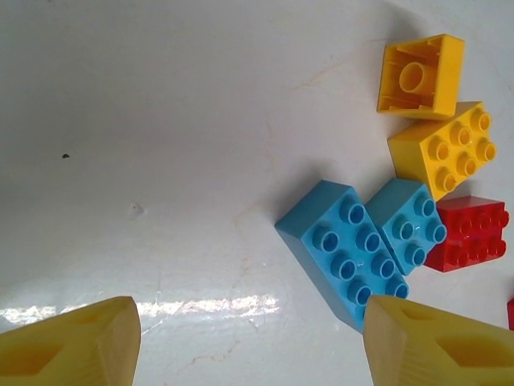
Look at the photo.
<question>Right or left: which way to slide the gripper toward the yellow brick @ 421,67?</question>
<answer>right</answer>
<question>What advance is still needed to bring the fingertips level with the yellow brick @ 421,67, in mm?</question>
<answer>101 mm</answer>
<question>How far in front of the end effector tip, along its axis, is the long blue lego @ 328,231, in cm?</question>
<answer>5.4 cm</answer>
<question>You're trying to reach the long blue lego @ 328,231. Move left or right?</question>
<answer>right</answer>
